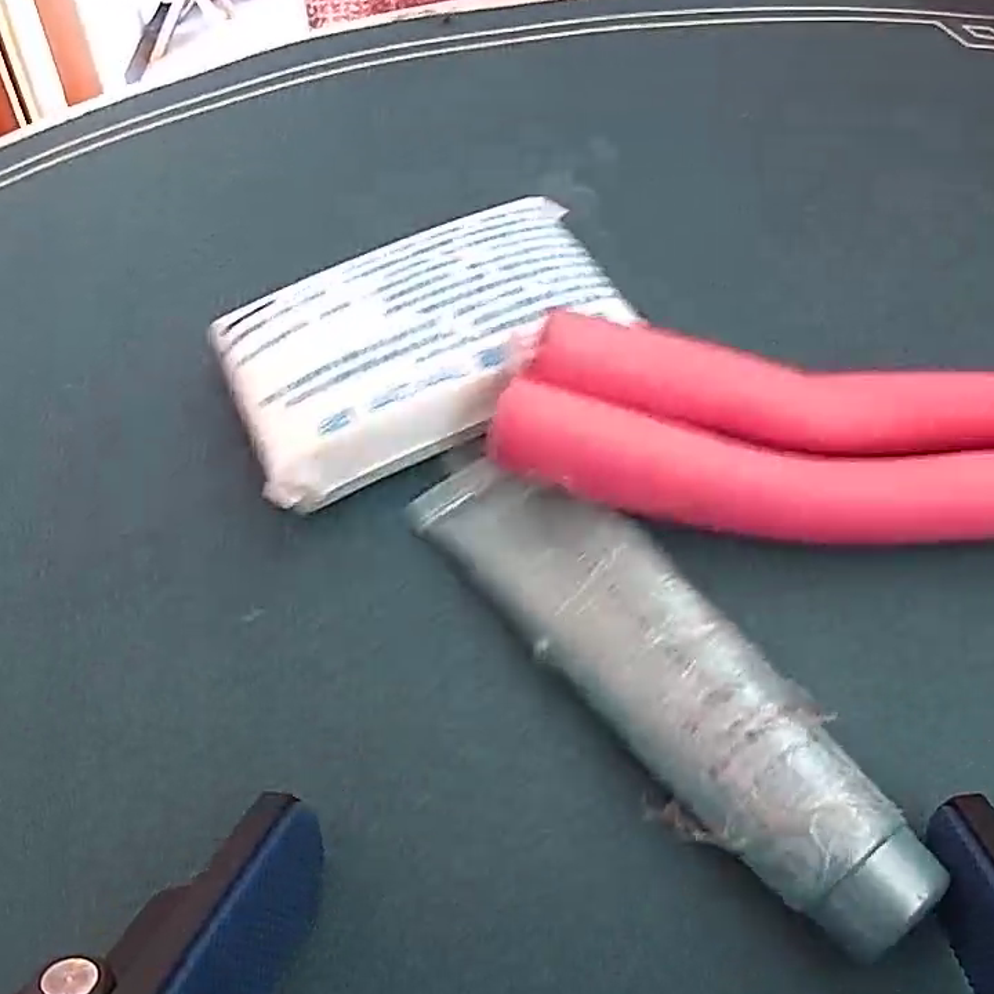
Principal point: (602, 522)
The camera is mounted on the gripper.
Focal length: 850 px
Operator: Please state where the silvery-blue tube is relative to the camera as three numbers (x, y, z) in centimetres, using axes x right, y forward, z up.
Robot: 0.7, 11.7, -1.7
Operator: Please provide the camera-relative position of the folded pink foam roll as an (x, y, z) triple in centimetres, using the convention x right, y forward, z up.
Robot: 3.5, 13.9, 2.1
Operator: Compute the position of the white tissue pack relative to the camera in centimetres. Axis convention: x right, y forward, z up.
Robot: -3.9, 14.3, 3.9
